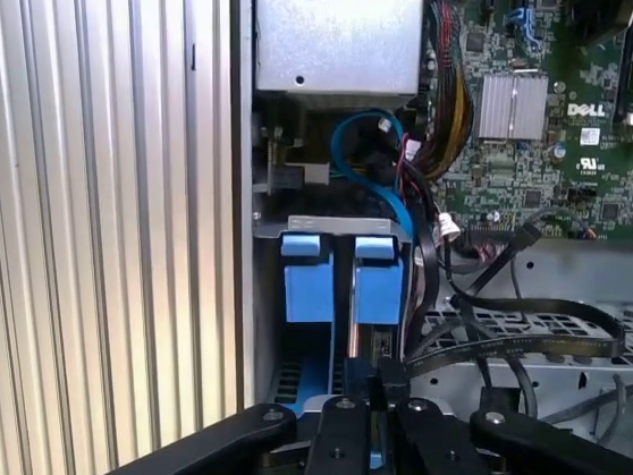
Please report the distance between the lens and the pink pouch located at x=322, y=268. No pink pouch visible.
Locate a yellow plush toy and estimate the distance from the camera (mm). Not visible.
Where in the image do you see the green board, and how far from the camera (in mm)? x=583, y=105, 300 millimeters
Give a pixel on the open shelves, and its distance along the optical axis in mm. No open shelves in this image.
